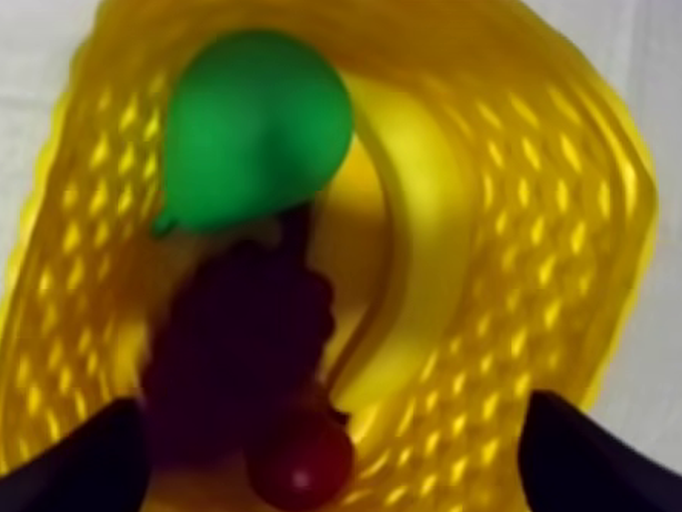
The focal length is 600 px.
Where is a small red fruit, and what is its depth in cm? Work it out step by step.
Position in the image: (304, 465)
Edges: (274, 429), (338, 496)
Apparent size = √((338 - 274)² + (496 - 429)²) = 93 px
True size ≈ 3.7 cm
Distance from the camera = focal length · true size / apparent size = 600 · 3.7 / 93 = 23.9 cm
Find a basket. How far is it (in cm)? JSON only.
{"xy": [562, 225], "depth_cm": 19.6}
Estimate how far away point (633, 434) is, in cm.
29.8
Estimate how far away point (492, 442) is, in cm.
21.3
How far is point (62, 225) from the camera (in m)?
0.149
